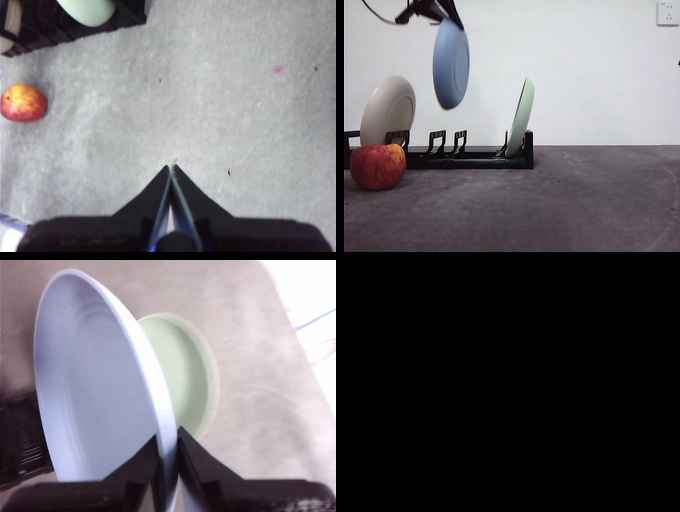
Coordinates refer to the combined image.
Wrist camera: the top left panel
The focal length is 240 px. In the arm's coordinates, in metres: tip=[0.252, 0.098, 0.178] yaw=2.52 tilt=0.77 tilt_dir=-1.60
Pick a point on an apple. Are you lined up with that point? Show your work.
Apple: pixel (23, 103)
Spot straight below the gripper: (238, 178)
Gap right in the picture: about -0.357 m
Gap up in the picture: about 0.129 m
Picture right, in the arm's axes = (cos(yaw), sin(yaw)) = (cos(2.52), sin(2.52)) = (-0.813, 0.582)
Picture up, in the arm's axes = (-sin(yaw), cos(yaw)) = (-0.582, -0.813)
Move = gap right * picture right + gap up * picture up = -0.357 * (-0.813, 0.582) + 0.129 * (-0.582, -0.813) = (0.215, -0.313) m
Goal = tip + move = (0.252, 0.098) + (0.215, -0.313) = (0.467, -0.215) m
Distance to move = sqrt(0.215^2 + (-0.313)^2) = 0.380 m
Lined up (within 0.02 m)? 0.380 >= 0.02, so no
